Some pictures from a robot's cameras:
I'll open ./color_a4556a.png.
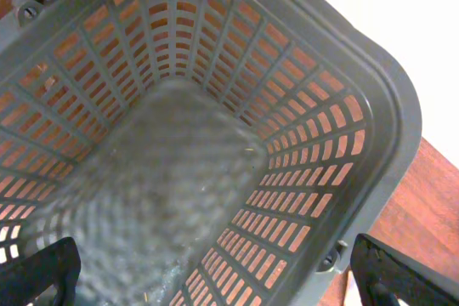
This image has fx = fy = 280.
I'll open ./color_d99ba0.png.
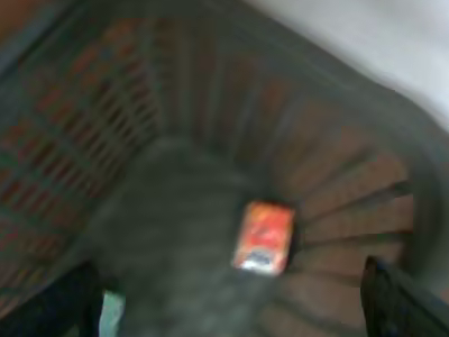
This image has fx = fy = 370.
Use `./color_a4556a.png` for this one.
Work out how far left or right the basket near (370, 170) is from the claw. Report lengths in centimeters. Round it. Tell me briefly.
Close to 13 cm right.
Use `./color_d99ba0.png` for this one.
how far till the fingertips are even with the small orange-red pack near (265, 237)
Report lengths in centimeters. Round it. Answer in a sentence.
The small orange-red pack near (265, 237) is 27 cm ahead.
